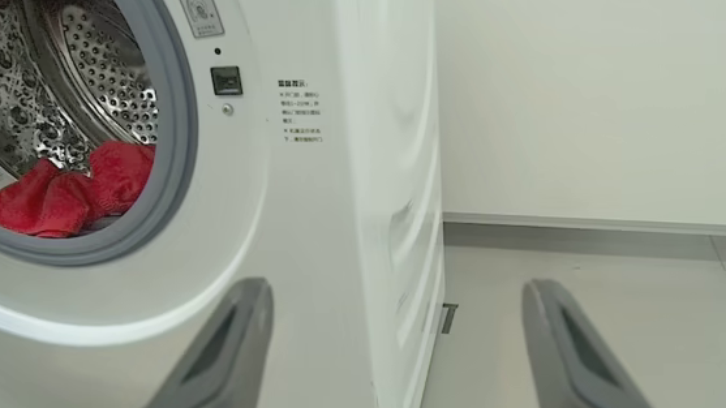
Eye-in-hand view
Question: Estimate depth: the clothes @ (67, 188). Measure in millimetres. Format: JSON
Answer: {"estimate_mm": 649}

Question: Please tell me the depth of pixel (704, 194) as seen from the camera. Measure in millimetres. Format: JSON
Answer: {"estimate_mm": 981}

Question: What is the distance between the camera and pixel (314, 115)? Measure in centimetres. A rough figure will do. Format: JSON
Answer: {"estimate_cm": 46}

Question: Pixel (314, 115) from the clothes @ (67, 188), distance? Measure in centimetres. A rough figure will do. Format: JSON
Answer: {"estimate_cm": 32}

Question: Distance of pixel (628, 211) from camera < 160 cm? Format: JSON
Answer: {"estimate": true}

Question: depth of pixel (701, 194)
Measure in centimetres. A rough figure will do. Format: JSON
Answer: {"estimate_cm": 98}

